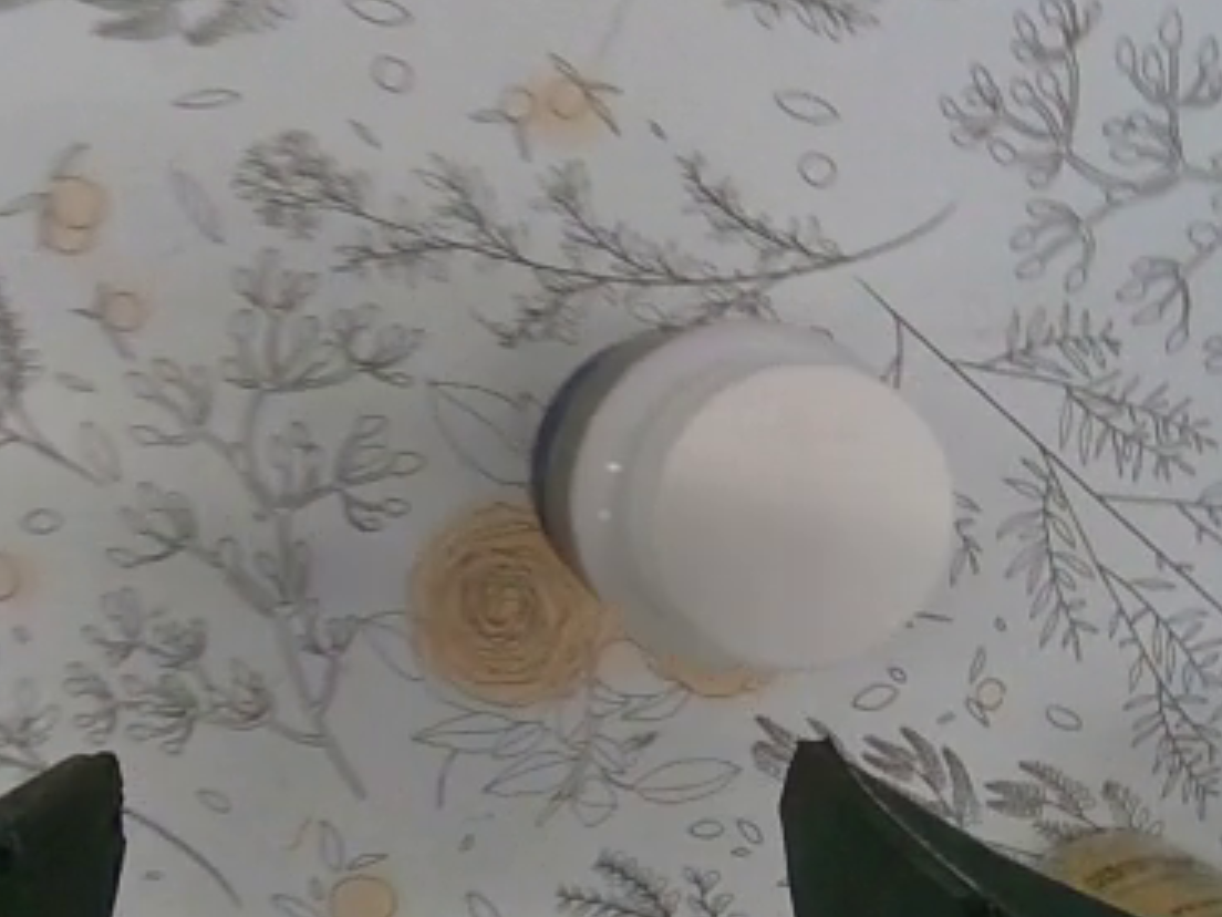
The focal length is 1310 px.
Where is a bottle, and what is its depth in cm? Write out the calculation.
Location: (742, 486)
Edge pixels: (622, 616), (866, 372)
Size in pixels = √((866 − 622)² + (616 − 372)²) = 345 px
Physical size ≈ 4.4 cm
Distance = focal length × physical size / size in pixels = 1310 × 4.4 / 345 = 16.7 cm
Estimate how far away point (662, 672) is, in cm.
25.3
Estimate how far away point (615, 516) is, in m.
0.171
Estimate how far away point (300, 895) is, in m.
0.257
